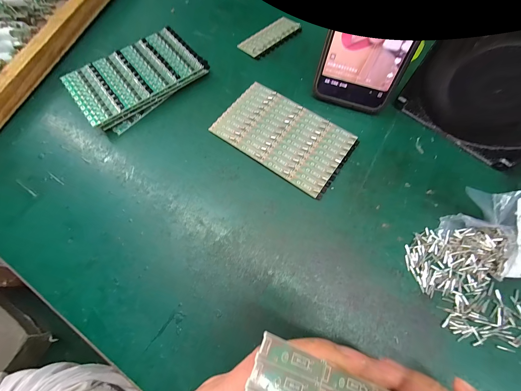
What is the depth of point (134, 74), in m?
0.249
